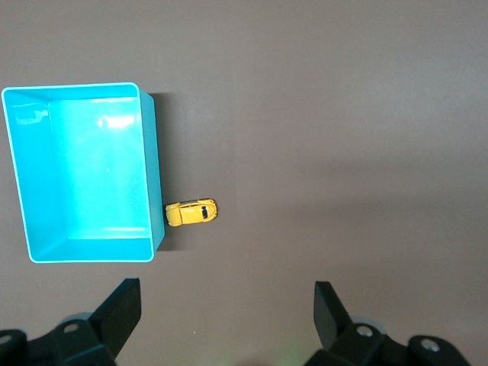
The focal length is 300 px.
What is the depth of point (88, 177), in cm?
62.7
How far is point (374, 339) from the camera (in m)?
0.101
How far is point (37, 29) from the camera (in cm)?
57.4
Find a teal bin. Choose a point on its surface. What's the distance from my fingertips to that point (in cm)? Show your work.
Where the fingertips would meet: pixel (227, 297), depth ≈ 16.4 cm
Teal bin: pixel (84, 142), depth ≈ 61.4 cm
Ahead = object depth - fingertip depth = 61.4 - 16.4 = 45.0 cm
Right of the fingertips ≈ -32.9 cm
Down from the fingertips ≈ -15.3 cm
Straight-line distance = √(ahead² + right² + down²) = √(45.0² + (-32.9)² + (-15.3)²) = 57.8 cm
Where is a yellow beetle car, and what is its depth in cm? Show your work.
Pixel: (200, 210)
Opposite edges: (166, 216), (216, 208)
Span in the image = √((216 - 166)² + (216 - 208)²) = 51 px
Actual span ≈ 10.6 cm
Distance = focal length · actual span / span in the image = 300 · 10.6 / 51 = 62.4 cm
